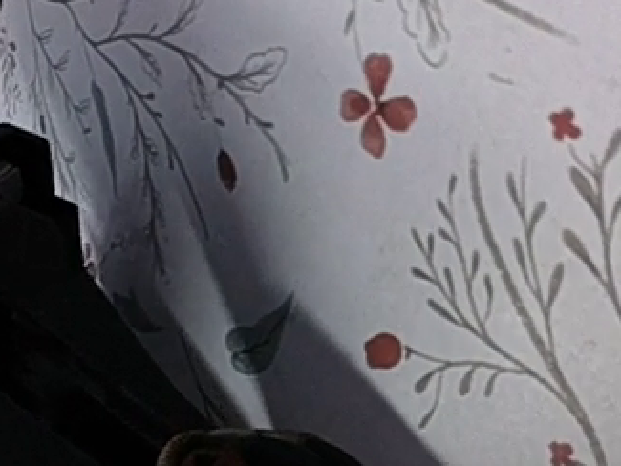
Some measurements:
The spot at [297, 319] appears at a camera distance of 11 centimeters.
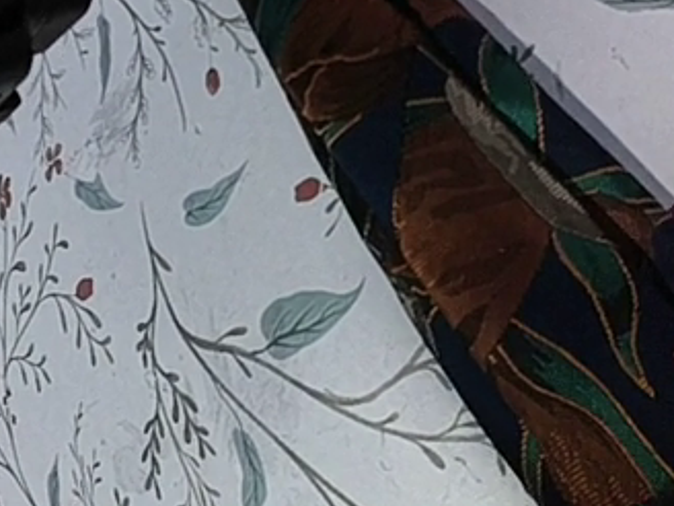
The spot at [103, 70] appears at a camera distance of 23 centimeters.
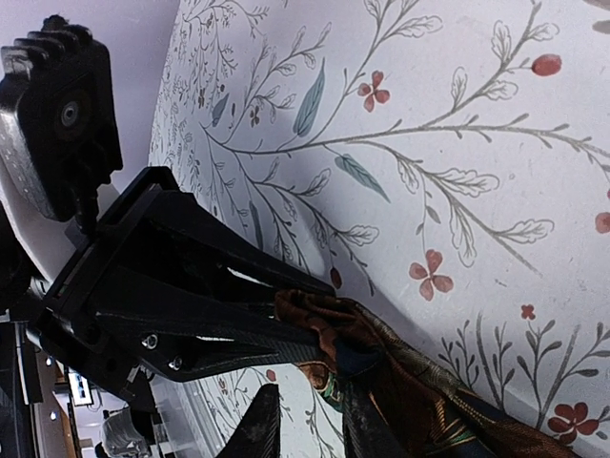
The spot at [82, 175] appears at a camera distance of 8 centimeters.
